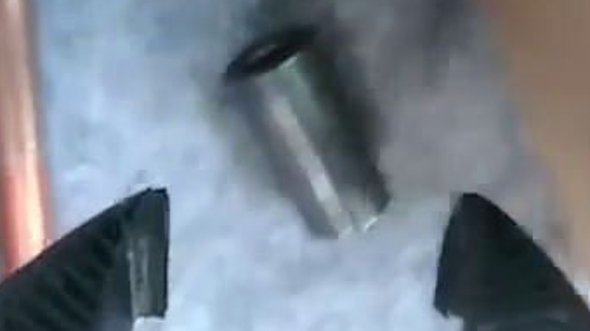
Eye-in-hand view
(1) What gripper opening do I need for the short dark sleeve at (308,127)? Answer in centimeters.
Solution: about 2.1 centimeters
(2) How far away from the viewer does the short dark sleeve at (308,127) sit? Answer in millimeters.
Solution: about 142 millimeters
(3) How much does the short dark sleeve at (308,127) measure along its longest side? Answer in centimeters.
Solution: about 4.2 centimeters
